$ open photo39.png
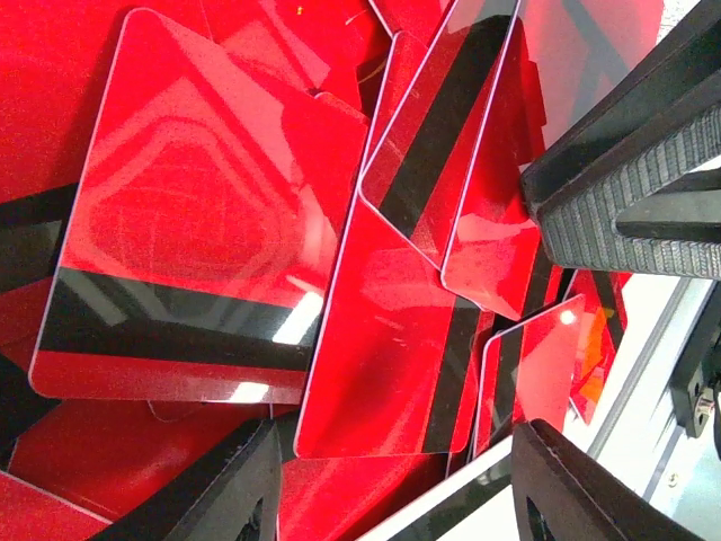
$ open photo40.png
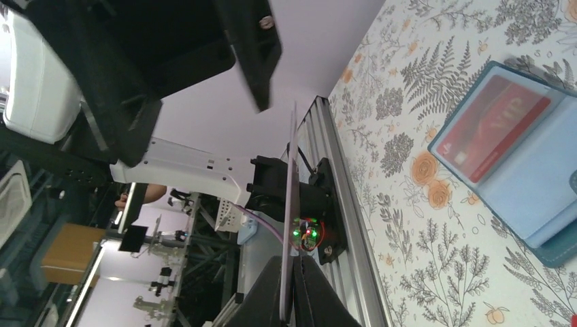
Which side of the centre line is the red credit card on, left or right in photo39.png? Left.
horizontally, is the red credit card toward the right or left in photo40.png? Right.
